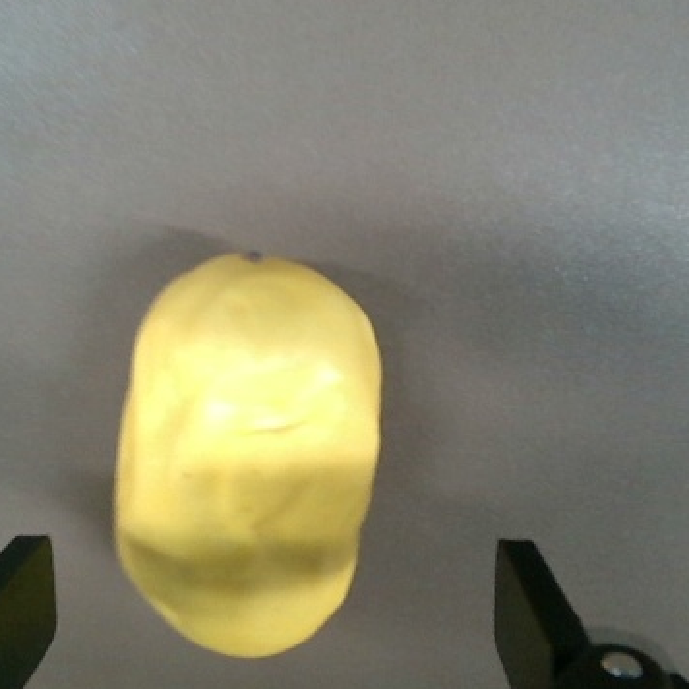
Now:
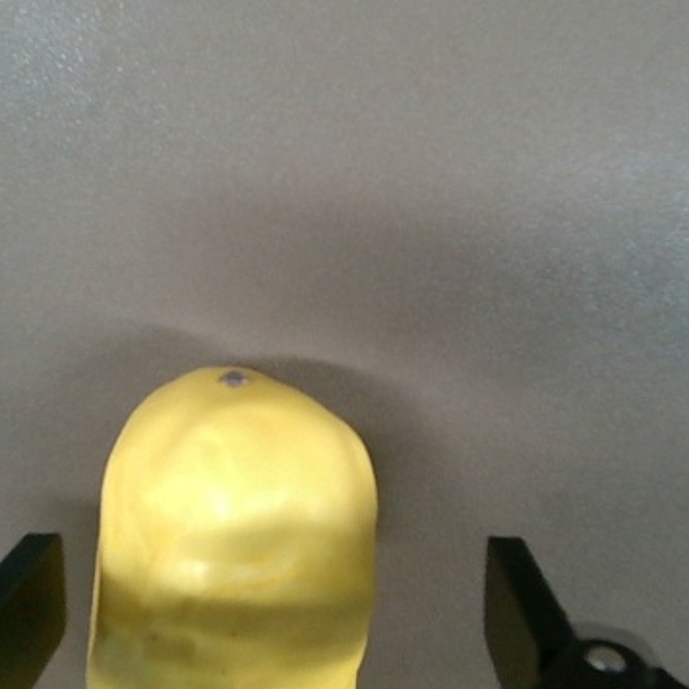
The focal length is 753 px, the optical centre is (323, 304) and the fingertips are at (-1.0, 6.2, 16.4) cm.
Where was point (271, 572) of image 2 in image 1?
[293, 418]
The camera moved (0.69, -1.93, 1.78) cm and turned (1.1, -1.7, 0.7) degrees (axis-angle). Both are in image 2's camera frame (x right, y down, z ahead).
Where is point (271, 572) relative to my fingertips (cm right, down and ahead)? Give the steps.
In image 1: (293, 418)
Lens distortion: small
With the camera's turn undone = (293, 418) rotated by (-1.1, 1.7, -0.7) degrees = (317, 433)
Shift in y = 433 − 572 = -139 px
Pixels from centre = 433 − 304 = 129 px
Depth = (focal length × move down − pixels from centre × move ahead) / shift = (753 × (-1.93) − 129 × 1.78) / (-139) = (-1453.29 − 229.62) / (-139) = -1682.91 / (-139) = 12.1 cm
Right of the camera = (x − centre x) × depth / focal length = (271 − 323) × 12.1 / 753 = -0.8 cm
Down from the camera = (y − centre y) × depth / focal length = (572 − 304) × 12.1 / 753 = 4.3 cm
Offset = (right, down, depth) − fingertips = (-0.8, 4.3, 12.1) − (-1.0, 6.2, 16.4) = (0.2, -1.9, -4.3) cm
Between the fingers? no
